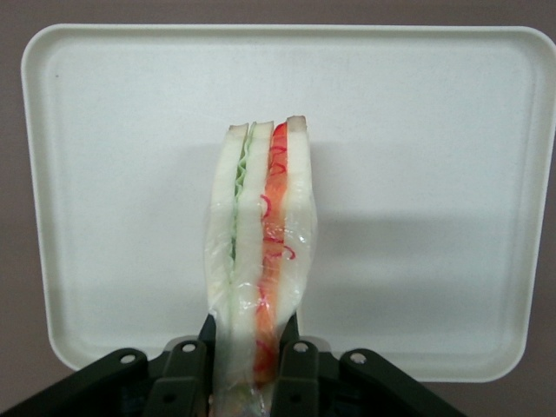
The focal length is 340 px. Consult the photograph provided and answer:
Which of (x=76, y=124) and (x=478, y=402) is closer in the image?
(x=76, y=124)

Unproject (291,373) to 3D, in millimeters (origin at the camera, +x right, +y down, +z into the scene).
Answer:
(3, 48, 100)

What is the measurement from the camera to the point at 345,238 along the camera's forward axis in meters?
0.26

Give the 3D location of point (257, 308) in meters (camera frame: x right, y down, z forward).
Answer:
(-0.009, 0.038, 0.132)

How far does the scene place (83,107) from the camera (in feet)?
0.82

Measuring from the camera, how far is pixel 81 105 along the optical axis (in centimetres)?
25.0

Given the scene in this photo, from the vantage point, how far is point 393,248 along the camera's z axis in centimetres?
26.1

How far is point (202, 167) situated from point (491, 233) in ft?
0.74

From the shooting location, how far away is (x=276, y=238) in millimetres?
144

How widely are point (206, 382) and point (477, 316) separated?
0.787 ft

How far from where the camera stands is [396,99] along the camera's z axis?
0.800ft

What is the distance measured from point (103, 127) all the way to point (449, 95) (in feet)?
0.84

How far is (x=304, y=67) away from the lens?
0.24 m

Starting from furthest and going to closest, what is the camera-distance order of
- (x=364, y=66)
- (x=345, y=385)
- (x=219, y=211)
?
1. (x=364, y=66)
2. (x=219, y=211)
3. (x=345, y=385)

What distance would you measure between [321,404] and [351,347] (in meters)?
0.18

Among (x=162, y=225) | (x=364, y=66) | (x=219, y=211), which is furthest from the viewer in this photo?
(x=162, y=225)

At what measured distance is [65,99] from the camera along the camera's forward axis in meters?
0.25

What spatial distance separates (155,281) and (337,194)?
16.0 cm

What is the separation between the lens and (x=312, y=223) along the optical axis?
15.2cm

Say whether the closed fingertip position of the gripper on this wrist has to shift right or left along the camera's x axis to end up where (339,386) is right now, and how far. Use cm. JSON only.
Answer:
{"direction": "right", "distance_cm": 3.1}

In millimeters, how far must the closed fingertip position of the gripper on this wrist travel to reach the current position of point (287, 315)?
34

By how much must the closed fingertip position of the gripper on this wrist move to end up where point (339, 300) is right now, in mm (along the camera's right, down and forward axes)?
(59, 17, 105)

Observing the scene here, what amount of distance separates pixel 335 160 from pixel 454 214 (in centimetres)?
10.0

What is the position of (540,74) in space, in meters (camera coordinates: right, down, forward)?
(0.185, -0.099, 0.239)

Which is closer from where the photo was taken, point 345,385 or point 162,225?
point 345,385

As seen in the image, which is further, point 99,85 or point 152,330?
point 152,330

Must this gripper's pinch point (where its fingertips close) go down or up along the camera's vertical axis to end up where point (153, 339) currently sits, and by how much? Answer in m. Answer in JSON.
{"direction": "down", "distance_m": 0.052}
